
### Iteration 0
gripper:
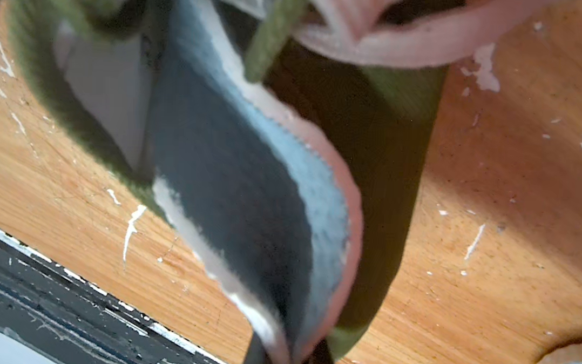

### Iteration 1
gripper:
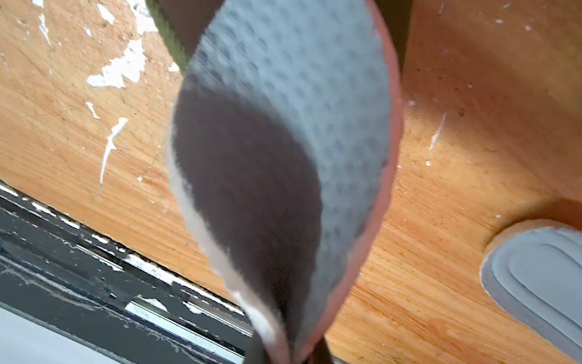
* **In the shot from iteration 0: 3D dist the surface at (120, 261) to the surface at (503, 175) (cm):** 21.2
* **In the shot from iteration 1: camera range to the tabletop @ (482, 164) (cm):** 18.8
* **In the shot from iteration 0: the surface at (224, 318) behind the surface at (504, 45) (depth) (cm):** 12.1
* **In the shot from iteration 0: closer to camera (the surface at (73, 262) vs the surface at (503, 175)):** surface at (503, 175)
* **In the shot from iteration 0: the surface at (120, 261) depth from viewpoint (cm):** 23.0
